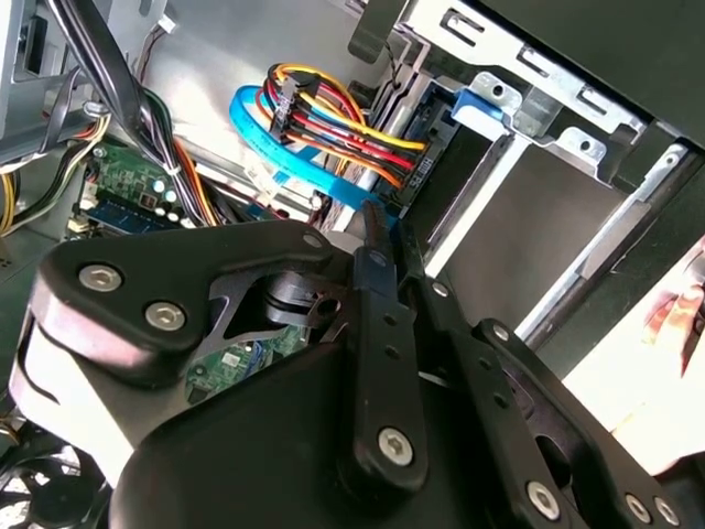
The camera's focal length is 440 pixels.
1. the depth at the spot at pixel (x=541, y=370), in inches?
about 4.4 in
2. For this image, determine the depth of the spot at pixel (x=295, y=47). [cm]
about 27.3 cm
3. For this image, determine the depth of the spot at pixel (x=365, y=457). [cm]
about 6.2 cm
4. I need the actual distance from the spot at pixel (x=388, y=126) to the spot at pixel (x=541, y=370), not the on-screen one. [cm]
about 9.8 cm
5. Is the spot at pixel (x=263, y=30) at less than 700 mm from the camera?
yep
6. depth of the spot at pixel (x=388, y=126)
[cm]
about 16.0 cm
